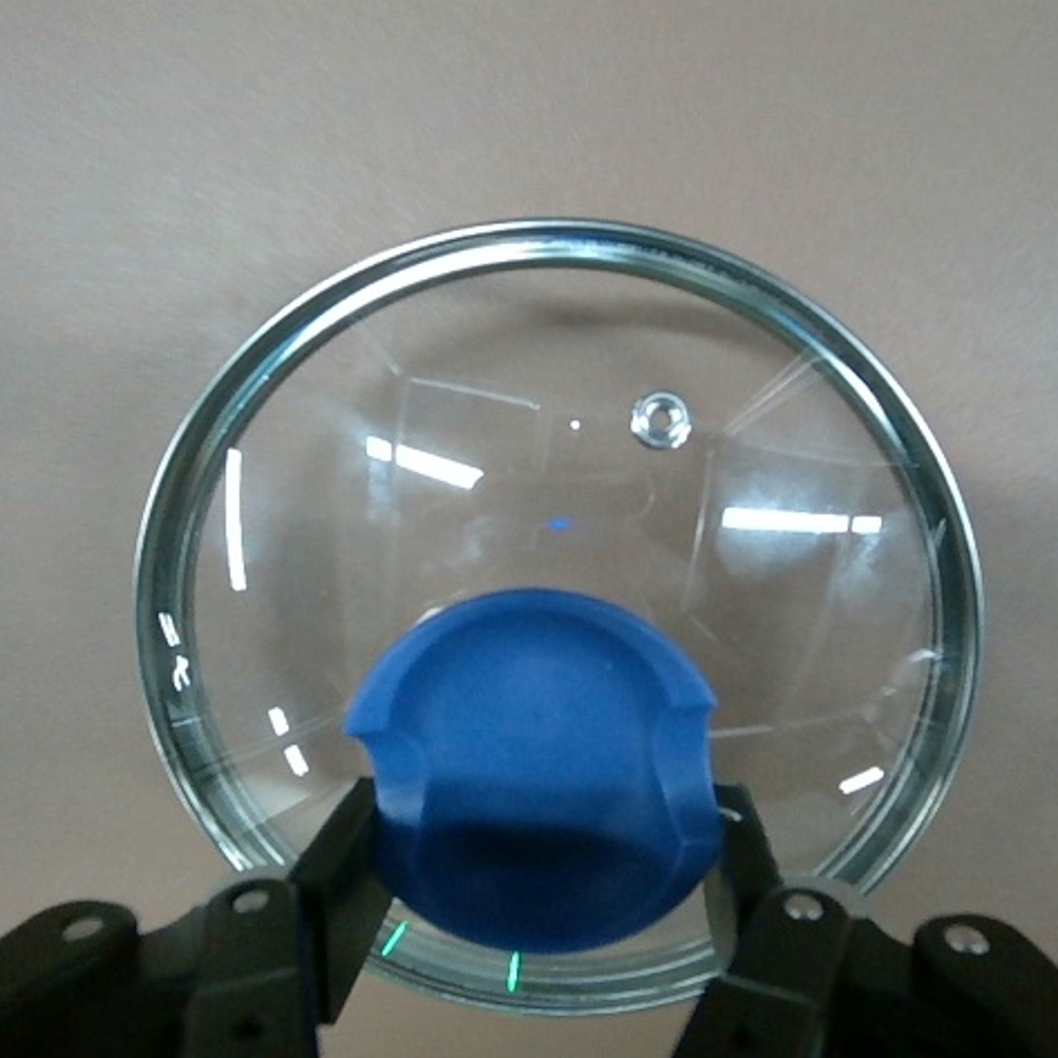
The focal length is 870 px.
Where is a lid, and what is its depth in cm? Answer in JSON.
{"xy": [638, 430], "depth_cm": 19.3}
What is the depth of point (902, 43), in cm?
21.1
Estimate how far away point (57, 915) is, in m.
0.106
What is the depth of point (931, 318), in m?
0.222
